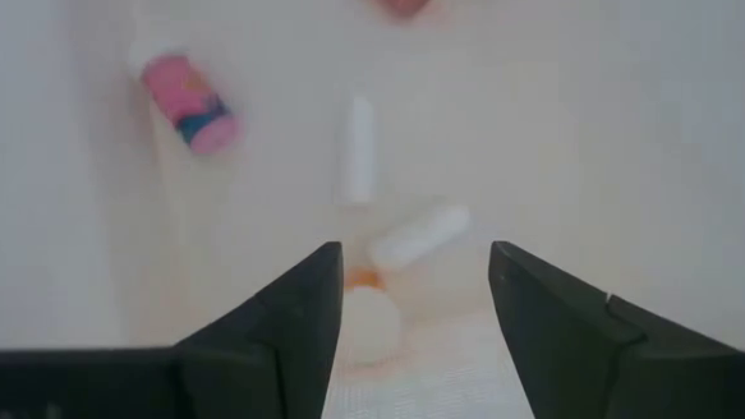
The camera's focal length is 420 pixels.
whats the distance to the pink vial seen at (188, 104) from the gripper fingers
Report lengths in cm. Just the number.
22.5
